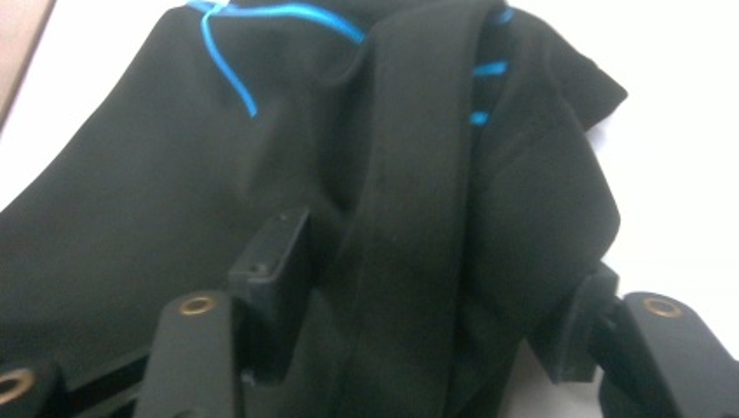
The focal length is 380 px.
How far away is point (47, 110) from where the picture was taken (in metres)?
0.214

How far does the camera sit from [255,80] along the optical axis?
0.155m

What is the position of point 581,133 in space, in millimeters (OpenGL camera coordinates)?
(47, 17, -84)

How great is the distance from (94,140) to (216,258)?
0.321ft

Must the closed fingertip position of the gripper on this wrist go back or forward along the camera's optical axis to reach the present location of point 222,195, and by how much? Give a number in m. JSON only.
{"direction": "forward", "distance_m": 0.045}

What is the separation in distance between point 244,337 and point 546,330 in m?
0.063

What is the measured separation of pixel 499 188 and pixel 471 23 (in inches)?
1.39

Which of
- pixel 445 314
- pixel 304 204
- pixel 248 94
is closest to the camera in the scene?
pixel 445 314

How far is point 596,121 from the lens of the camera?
93 millimetres

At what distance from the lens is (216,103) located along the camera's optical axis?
6.54 inches

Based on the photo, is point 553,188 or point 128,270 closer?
point 553,188

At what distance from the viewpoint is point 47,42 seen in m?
0.225

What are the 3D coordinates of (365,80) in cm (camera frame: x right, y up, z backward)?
(-0.1, 3.5, -10.5)

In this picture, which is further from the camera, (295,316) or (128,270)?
(128,270)

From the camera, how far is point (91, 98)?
0.202m

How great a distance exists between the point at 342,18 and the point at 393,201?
8.1 cm

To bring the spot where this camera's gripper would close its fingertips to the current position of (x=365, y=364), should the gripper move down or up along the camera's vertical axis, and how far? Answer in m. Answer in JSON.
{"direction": "down", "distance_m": 0.027}

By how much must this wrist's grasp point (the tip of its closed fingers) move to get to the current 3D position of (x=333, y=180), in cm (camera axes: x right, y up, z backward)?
(-2.0, 1.6, -0.9)

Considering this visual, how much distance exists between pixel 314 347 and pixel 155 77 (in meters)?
0.150

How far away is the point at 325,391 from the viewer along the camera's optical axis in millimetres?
95

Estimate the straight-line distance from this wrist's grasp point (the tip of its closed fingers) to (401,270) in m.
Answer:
0.034

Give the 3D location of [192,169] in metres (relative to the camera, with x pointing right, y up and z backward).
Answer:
(-0.078, 0.017, -0.167)

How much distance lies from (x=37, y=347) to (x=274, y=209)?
112 millimetres

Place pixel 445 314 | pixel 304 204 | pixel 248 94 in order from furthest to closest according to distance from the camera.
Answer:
pixel 248 94
pixel 304 204
pixel 445 314

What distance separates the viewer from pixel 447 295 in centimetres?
7.6

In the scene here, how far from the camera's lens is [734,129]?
0.352 ft
